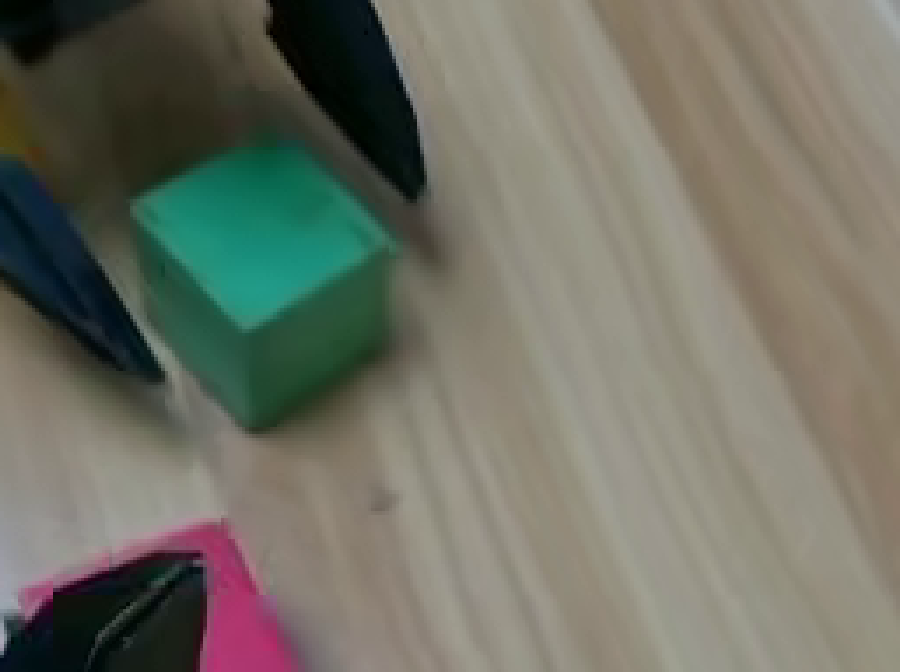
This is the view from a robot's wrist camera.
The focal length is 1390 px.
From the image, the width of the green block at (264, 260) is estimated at 5.2 centimeters.
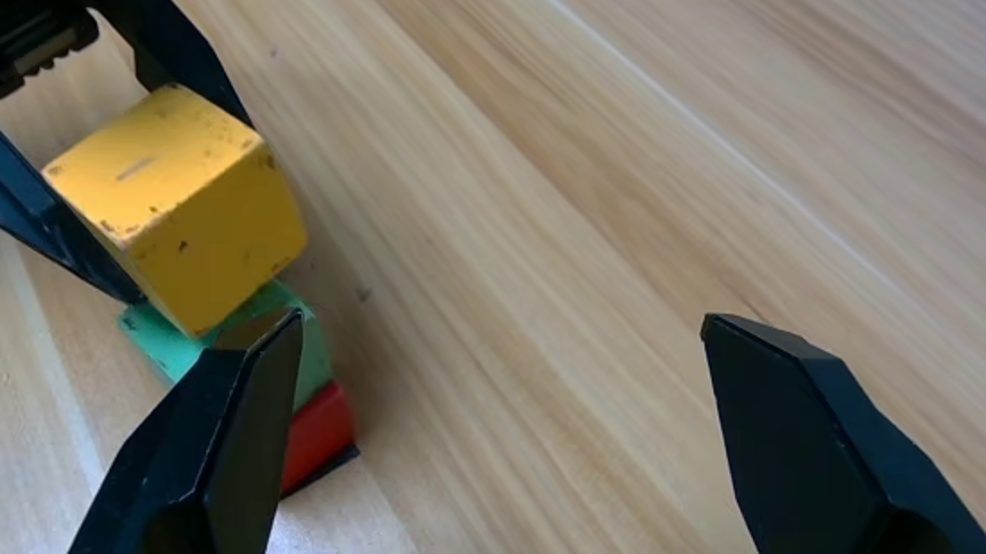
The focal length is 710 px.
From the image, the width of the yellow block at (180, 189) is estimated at 4.4 centimeters.
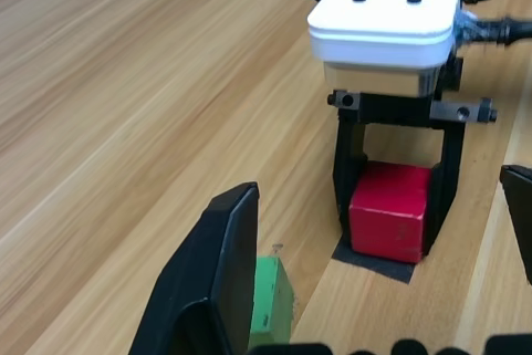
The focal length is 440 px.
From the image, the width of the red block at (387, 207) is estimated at 4.0 centimeters.
